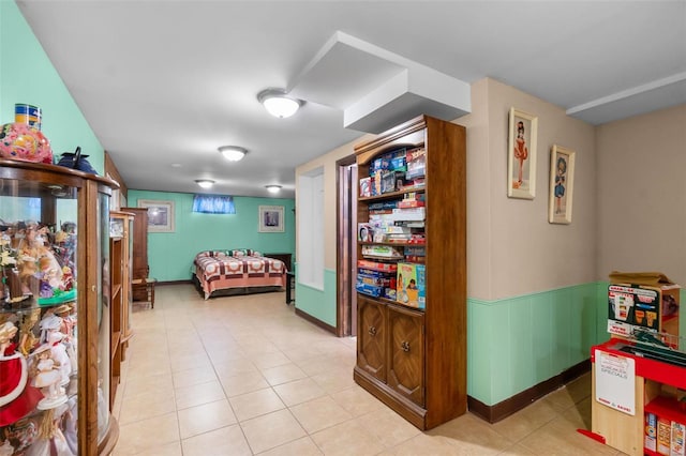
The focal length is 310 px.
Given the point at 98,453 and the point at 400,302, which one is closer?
the point at 98,453

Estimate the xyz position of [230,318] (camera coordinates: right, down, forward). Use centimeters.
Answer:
(-184, 149, 516)

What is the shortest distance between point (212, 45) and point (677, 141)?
373cm

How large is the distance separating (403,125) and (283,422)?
2.38 metres

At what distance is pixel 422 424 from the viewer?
2188 millimetres

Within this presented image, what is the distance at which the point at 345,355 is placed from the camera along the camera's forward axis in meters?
3.59

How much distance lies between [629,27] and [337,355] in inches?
141

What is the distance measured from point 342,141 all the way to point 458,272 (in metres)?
2.29

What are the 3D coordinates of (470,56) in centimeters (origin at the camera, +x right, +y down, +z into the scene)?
(82, -111, 202)

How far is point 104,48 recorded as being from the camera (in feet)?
6.25

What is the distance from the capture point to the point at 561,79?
2322mm

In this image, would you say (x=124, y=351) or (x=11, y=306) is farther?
(x=124, y=351)

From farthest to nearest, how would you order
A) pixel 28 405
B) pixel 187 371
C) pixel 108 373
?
pixel 187 371 > pixel 108 373 > pixel 28 405

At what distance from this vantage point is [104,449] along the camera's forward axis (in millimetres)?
1521

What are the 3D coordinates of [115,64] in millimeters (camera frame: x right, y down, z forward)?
(-1515, -1087, 2090)

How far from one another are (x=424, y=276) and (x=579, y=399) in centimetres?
178

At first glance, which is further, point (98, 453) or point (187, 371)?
point (187, 371)

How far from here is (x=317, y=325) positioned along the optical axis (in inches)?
185

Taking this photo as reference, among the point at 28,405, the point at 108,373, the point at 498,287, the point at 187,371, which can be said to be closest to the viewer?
the point at 28,405

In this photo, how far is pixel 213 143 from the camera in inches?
158

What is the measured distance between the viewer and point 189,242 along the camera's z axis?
8.62 metres

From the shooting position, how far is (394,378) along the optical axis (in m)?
2.50

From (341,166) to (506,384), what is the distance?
305 cm
